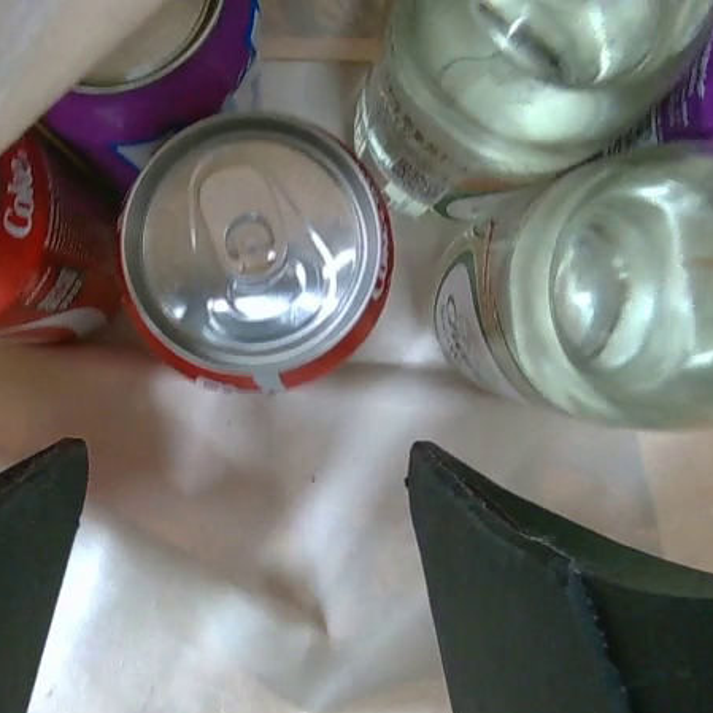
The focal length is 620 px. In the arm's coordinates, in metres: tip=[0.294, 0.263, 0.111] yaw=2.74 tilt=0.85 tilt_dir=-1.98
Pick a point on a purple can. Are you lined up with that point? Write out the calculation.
Purple can: pixel (173, 56)
Spot straight below the gripper: (254, 422)
Gap right in the image ≈ -0.013 m
Gap up in the image ≈ 0.088 m
Image right, in the arm's axes = (cos(yaw), sin(yaw)) = (cos(2.74), sin(2.74)) = (-0.920, 0.391)
Image up, in the arm's axes = (-sin(yaw), cos(yaw)) = (-0.391, -0.920)
Move = gap right * image right + gap up * image up = -0.013 * (-0.920, 0.391) + 0.088 * (-0.391, -0.920) = (-0.022, -0.086) m
New position = tip + move = (0.294, 0.263) + (-0.022, -0.086) = (0.272, 0.177) m
Length of the move = sqrt((-0.022)^2 + (-0.086)^2) = 0.089 m
Lined up (within 0.02 m)? 0.089 >= 0.02, so no
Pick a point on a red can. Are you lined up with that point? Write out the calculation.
Red can: pixel (253, 246)
Spot straight below the gripper: (254, 422)
Gap right in the image ≈ 0.003 m
Gap up in the image ≈ 0.047 m
Image right, in the arm's axes = (cos(yaw), sin(yaw)) = (cos(2.74), sin(2.74)) = (-0.920, 0.391)
Image up, in the arm's axes = (-sin(yaw), cos(yaw)) = (-0.391, -0.920)
Move = gap right * image right + gap up * image up = 0.003 * (-0.920, 0.391) + 0.047 * (-0.391, -0.920) = (-0.021, -0.042) m
New position = tip + move = (0.294, 0.263) + (-0.021, -0.042) = (0.273, 0.221) m
Length of the move = sqrt((-0.021)^2 + (-0.042)^2) = 0.047 m
Lined up (within 0.02 m)? 0.047 >= 0.02, so no
